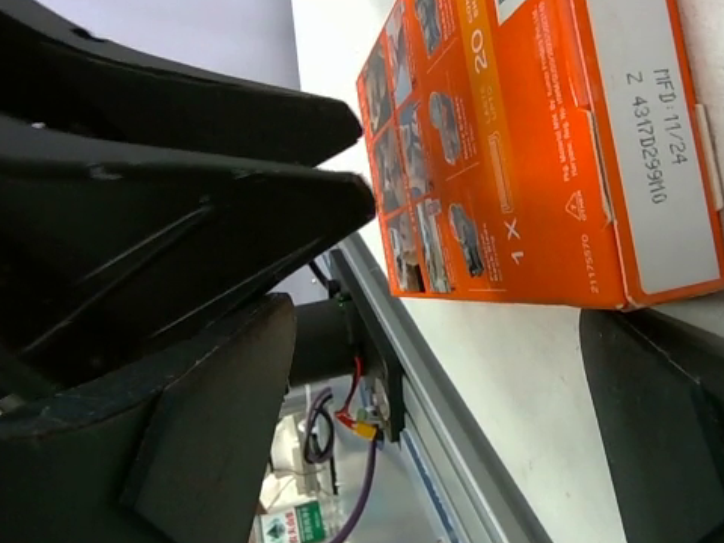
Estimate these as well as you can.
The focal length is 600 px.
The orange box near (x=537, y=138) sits 54 mm from the gripper's fingertips.
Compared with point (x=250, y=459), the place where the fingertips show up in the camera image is higher.
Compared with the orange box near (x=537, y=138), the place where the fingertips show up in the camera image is lower.
